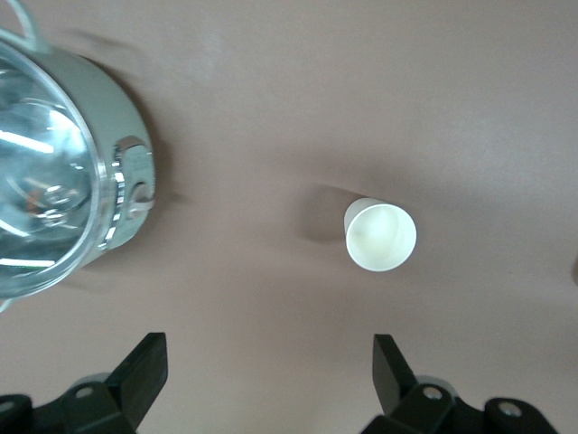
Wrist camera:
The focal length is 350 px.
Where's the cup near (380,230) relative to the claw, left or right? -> right
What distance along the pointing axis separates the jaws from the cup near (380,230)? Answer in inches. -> 9.6
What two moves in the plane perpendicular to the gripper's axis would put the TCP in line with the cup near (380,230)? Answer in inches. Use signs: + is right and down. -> 4.4, -1.2
